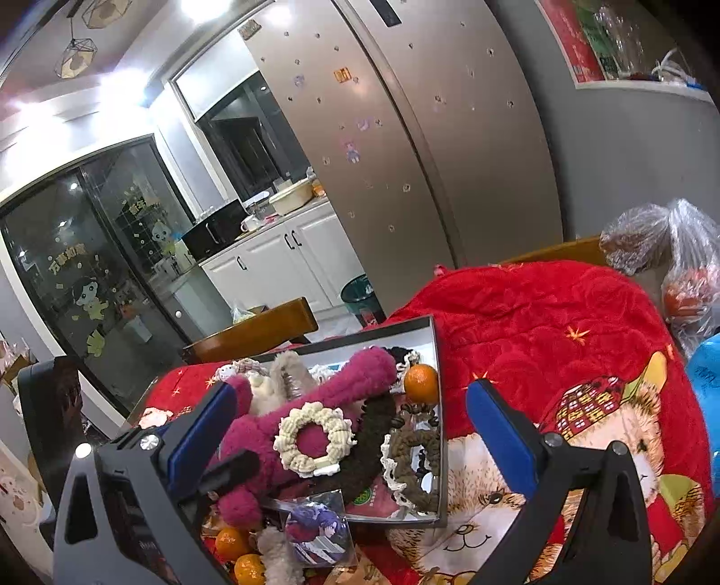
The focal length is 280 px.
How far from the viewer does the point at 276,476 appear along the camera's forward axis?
0.20m

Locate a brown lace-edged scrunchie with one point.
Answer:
[414, 464]

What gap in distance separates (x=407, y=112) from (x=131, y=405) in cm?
215.5

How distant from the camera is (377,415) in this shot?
0.21m

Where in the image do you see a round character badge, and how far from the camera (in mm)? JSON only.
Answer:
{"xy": [317, 529], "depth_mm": 146}

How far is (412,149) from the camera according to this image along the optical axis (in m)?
0.86

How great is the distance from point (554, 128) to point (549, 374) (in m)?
1.01

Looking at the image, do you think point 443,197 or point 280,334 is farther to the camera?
point 443,197

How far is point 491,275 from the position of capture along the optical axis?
31.2 centimetres

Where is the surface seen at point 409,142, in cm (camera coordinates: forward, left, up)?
(85.2, -20.2, 55.7)

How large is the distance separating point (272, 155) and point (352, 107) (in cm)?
125.0

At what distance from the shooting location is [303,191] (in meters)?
1.63

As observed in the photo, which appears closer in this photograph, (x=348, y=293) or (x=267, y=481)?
(x=267, y=481)

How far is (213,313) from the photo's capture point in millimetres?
2219

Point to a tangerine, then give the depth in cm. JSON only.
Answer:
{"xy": [421, 383], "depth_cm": 22.9}

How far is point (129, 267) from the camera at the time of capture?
1441 millimetres

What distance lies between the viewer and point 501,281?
298 mm

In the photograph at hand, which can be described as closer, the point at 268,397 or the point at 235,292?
the point at 268,397

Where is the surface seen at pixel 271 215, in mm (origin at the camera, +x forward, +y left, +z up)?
(1763, 550, 573)

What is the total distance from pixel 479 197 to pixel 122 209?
2.26 metres
